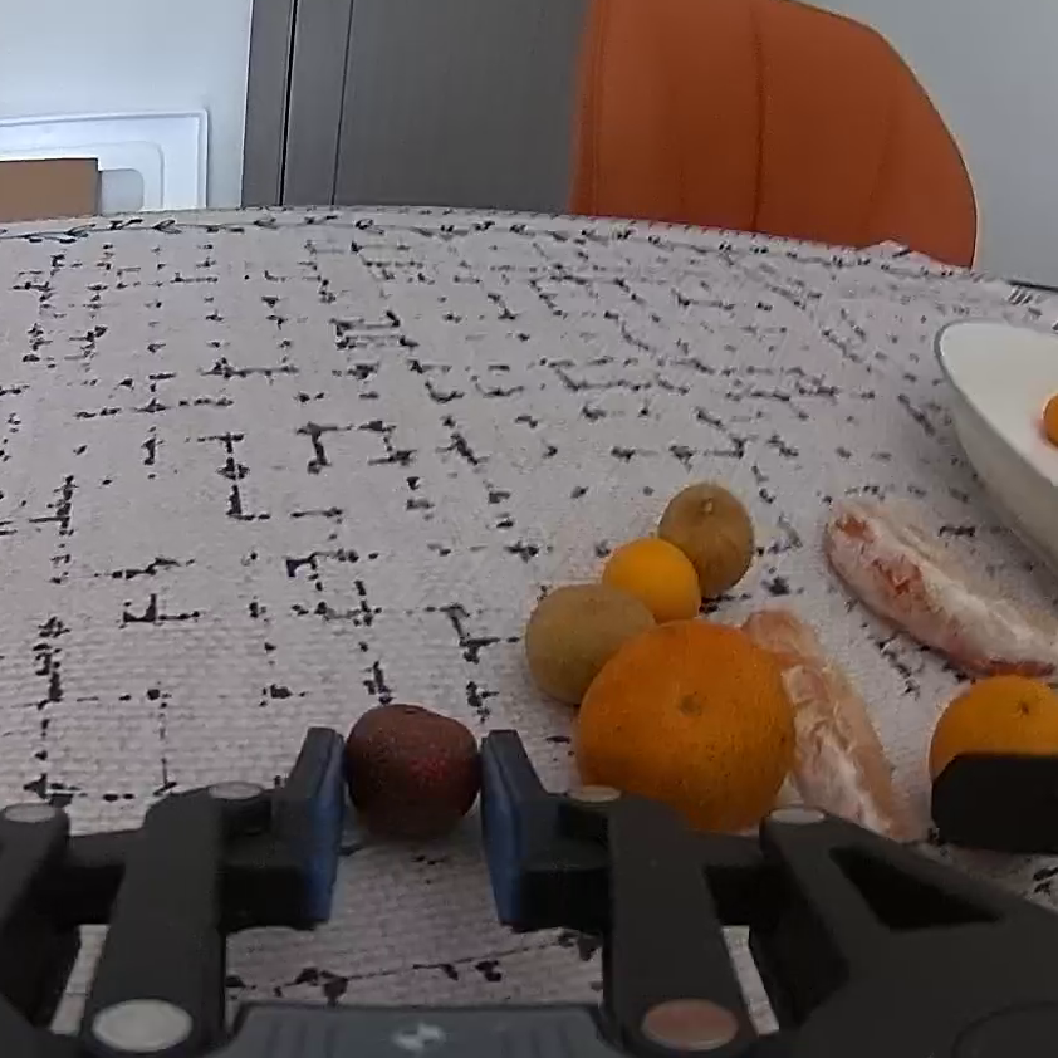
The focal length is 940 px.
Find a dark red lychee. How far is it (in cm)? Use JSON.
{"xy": [410, 769], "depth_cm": 14.4}
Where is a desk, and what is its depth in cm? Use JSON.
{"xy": [202, 470], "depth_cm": 24.6}
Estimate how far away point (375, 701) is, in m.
0.188
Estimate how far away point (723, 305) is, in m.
0.394
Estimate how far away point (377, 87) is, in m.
1.520
